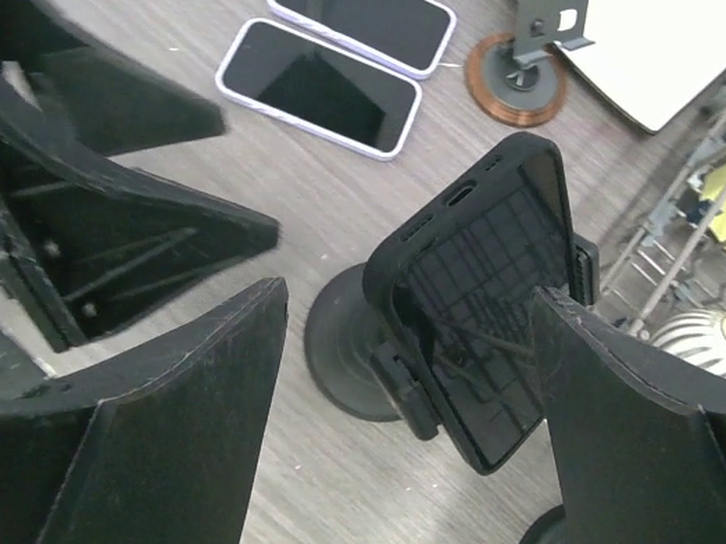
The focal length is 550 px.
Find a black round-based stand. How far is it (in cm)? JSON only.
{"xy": [344, 329], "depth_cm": 37.0}
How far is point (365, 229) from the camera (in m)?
0.410
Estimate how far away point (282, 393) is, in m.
0.363
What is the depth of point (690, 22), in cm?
52.4
